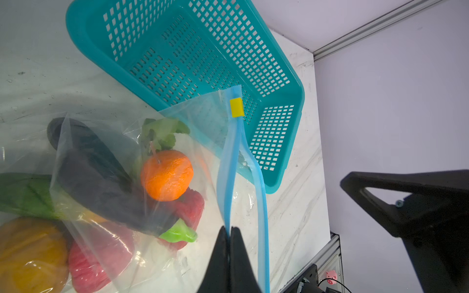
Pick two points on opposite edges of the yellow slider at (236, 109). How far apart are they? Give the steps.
Real size ≈ 1.4 cm
Edge pixels: (235, 98), (238, 116)
Size in pixels = sqrt((238 - 235)^2 + (116 - 98)^2) = 18 px
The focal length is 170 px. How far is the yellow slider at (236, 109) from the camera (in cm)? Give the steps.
Distance = focal length * real size / size in pixels = 170 * 1.4 / 18 = 13.2 cm
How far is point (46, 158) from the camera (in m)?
0.205
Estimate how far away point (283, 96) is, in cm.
41.2
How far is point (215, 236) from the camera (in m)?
0.333
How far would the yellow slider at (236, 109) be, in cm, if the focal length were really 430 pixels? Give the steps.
Distance = focal length * real size / size in pixels = 430 * 1.4 / 18 = 33.4 cm
